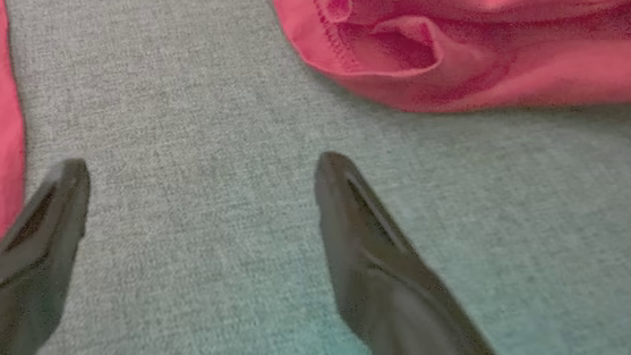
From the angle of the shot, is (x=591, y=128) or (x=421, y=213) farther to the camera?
(x=591, y=128)

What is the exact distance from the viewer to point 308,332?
0.128 meters

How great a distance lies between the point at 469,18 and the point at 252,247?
0.088 m

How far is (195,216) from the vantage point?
13.9 centimetres

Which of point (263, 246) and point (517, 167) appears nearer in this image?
point (263, 246)

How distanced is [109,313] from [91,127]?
0.054m

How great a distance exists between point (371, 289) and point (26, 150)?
0.106m

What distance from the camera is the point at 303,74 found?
16.9 centimetres

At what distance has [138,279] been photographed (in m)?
0.128

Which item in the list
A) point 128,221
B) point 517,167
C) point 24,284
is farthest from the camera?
point 517,167

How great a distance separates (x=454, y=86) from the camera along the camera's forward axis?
16.1cm

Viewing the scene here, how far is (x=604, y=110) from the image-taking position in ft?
0.572

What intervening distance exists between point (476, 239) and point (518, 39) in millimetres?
61

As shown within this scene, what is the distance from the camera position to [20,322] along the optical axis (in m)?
0.070

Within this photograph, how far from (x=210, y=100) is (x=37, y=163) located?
5.2 cm

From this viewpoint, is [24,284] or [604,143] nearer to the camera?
[24,284]

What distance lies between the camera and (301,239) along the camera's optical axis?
0.140 m

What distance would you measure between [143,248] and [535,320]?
0.090 m

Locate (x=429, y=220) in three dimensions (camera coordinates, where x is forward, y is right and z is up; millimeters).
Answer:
(148, 27, -10)

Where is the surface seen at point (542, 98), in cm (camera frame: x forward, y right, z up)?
(16.6, 6.0, 2.2)

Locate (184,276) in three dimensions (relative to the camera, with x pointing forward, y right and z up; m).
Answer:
(0.130, -0.031, -0.023)

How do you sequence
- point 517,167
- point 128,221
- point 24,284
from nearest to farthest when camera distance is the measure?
point 24,284 < point 128,221 < point 517,167

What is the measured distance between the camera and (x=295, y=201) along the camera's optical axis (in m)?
0.145
